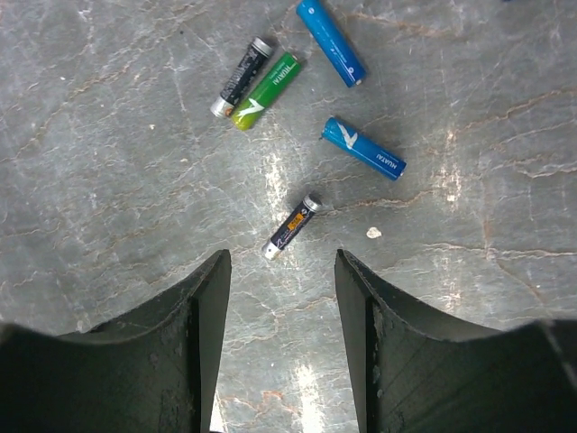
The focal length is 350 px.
Question: Please tell me whether pixel (165,123) or the green battery seen at (266,90) is farther from the camera.
(a) the green battery seen at (266,90)
(b) pixel (165,123)
Answer: b

Question: Please tell me whether pixel (45,126) or the small dark battery seen at (291,227) is farther from the camera.
(a) the small dark battery seen at (291,227)
(b) pixel (45,126)
Answer: b

Question: Depth of pixel (158,139) from the viewer?
(a) 200 mm
(b) 368 mm
(c) 1247 mm
(d) 678 mm
Answer: a

Question: What's the camera depth reading for pixel (157,221)?
(a) 114 mm
(b) 60 mm
(c) 216 mm
Answer: c

Question: Please give distance of pixel (135,60) from the small dark battery seen at (291,227).
(a) 231 mm
(b) 124 mm
(c) 67 mm
(d) 429 mm
Answer: b

Question: Give me the range from the camera to pixel (288,238).
(a) 123 mm
(b) 188 mm
(c) 81 mm
(d) 53 mm
Answer: b

